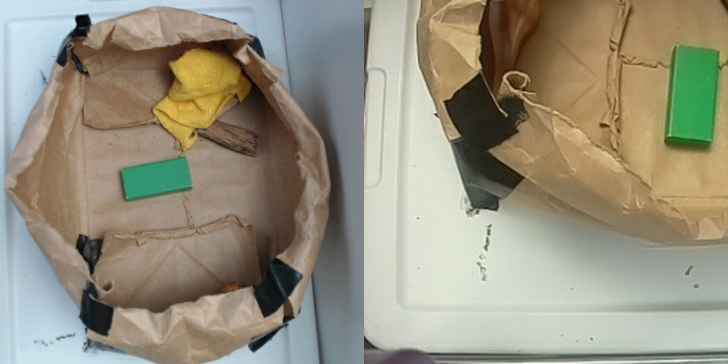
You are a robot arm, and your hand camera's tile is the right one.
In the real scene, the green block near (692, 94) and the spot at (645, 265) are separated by 4.3 inches, point to point.
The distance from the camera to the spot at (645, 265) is 10.8 inches.
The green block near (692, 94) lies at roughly 11.0 inches from the camera.
